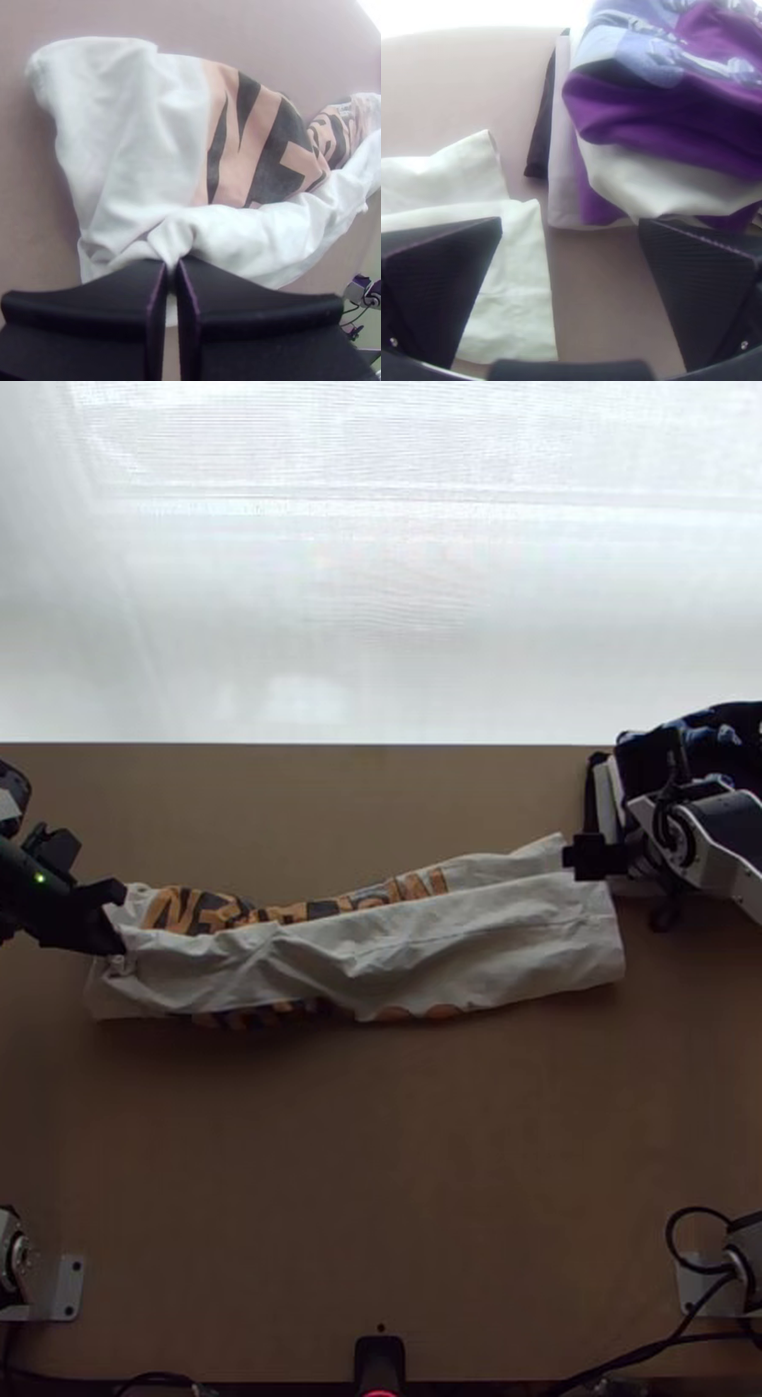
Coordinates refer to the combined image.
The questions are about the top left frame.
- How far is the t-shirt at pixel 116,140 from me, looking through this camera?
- I'd estimate 0.106 meters.
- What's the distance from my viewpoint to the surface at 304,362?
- Somewhere near 0.032 meters.
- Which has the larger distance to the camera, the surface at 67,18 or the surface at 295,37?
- My answer is the surface at 295,37.
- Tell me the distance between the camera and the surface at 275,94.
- About 0.142 meters.
